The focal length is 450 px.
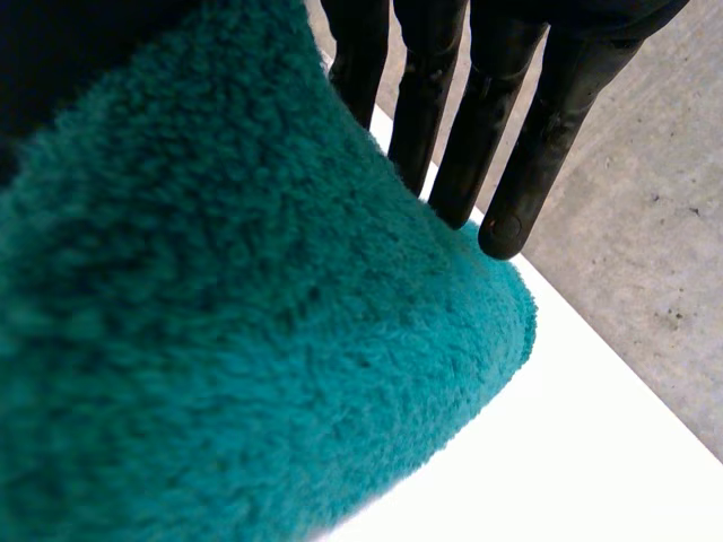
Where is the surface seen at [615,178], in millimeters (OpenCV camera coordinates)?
(308, -106, 528)

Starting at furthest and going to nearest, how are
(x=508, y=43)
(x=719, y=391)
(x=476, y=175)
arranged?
1. (x=719, y=391)
2. (x=476, y=175)
3. (x=508, y=43)

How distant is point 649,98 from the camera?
0.509m

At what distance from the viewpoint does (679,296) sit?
19.44 inches

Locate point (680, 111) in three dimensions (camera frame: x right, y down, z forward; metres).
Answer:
(0.361, -0.175, 0.493)

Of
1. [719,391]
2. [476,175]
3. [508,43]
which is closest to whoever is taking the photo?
[508,43]

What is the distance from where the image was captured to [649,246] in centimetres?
50.9

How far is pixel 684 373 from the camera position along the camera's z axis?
0.491 m

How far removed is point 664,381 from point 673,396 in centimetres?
1.9

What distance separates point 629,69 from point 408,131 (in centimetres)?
53.1

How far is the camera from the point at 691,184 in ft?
1.599

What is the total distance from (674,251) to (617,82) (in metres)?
0.210

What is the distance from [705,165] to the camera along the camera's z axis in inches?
18.94

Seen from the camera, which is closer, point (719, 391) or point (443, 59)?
point (443, 59)

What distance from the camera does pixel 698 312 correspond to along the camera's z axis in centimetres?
48.4

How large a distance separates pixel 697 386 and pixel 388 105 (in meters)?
0.546

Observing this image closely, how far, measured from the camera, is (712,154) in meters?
0.477

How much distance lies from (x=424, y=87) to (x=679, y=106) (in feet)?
1.704

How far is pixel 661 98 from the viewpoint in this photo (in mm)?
502

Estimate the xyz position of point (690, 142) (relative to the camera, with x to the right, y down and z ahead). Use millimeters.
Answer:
(369, -138, 488)

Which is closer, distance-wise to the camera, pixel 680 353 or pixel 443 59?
pixel 443 59

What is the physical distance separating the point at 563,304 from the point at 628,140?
20.8cm
